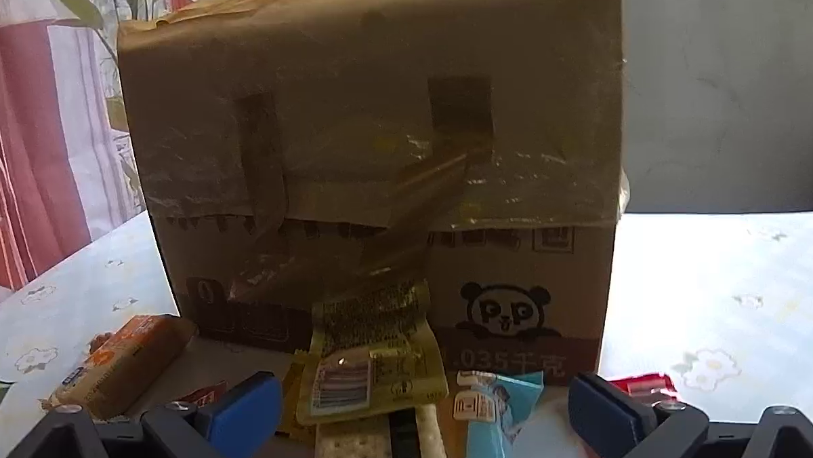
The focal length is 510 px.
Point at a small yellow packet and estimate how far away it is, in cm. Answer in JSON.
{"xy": [375, 355], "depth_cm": 20.6}
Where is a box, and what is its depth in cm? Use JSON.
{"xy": [420, 113], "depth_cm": 22.2}
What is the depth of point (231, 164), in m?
0.27
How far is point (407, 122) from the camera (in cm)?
22.6
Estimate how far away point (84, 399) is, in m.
0.24
